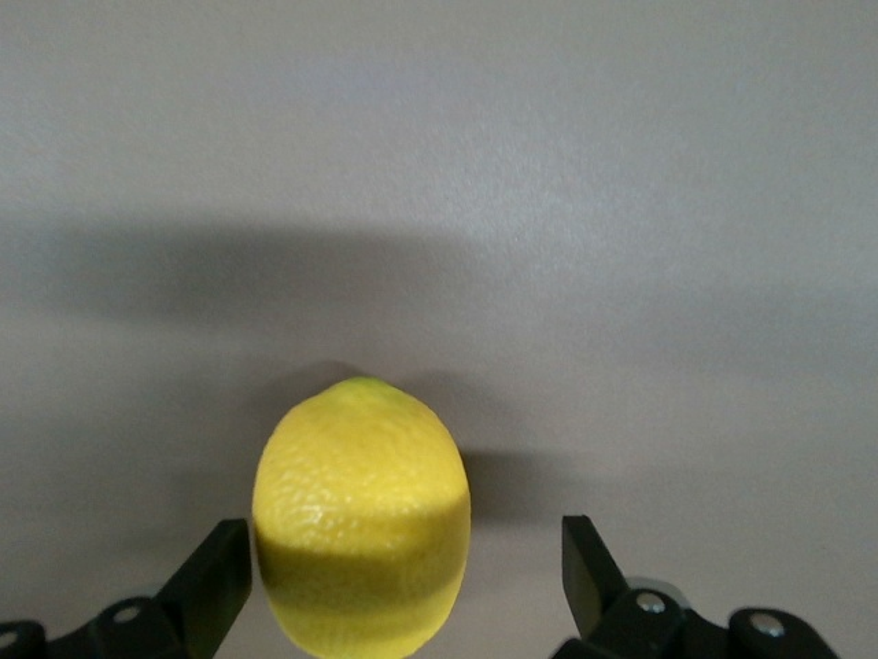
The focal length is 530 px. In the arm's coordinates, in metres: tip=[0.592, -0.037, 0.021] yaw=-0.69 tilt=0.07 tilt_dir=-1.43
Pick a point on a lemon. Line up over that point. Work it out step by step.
Lemon: at (361, 493)
Going straight down, the gripper lands at: (407, 525)
Error right in the picture ≈ -0.010 m
Error up in the picture ≈ 0.025 m
Picture right, in the arm's axes = (cos(yaw), sin(yaw)) = (cos(-0.69), sin(-0.69)) = (0.771, -0.637)
Picture up, in the arm's axes = (-sin(yaw), cos(yaw)) = (0.637, 0.771)
Move = error right * picture right + error up * picture up = -0.010 * (0.771, -0.637) + 0.025 * (0.637, 0.771) = (0.008, 0.026) m
Target = tip + move = (0.592, -0.037) + (0.008, 0.026) = (0.600, -0.011) m
Distance to move = sqrt(0.008^2 + 0.026^2) = 0.027 m
Lined up before moving (within 0.02 m)? 0.027 >= 0.02, so no
